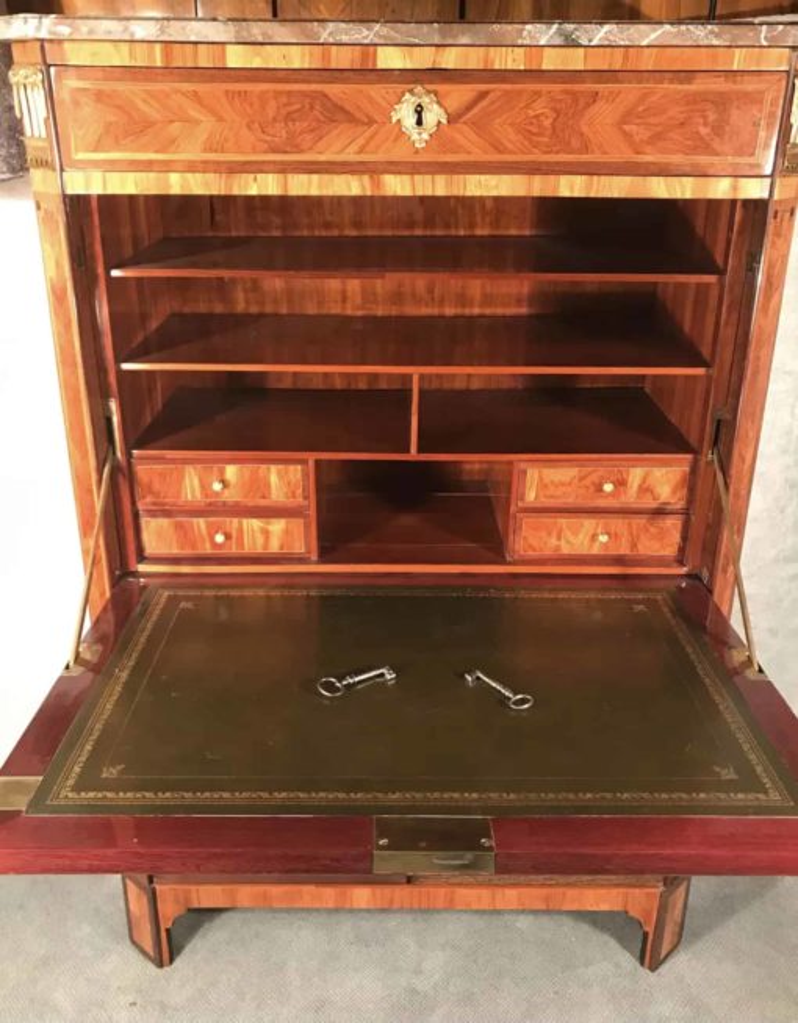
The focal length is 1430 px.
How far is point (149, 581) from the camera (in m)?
1.73
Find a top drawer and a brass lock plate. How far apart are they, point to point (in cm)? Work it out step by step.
Top drawer: at (456, 130), depth ≈ 149.0 cm
Brass lock plate: at (434, 845), depth ≈ 132.3 cm
Difference in the image plane ≈ 70.5 cm
Depth difference = 149.0 - 132.3 = 16.7 cm
Straight-line distance = √(difference in the image plane² + depth difference²) = √(70.5² + 16.7²) = 72.5 cm
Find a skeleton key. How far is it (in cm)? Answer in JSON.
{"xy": [354, 681], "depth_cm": 152.5}
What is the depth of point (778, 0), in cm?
170.3
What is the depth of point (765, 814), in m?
1.36
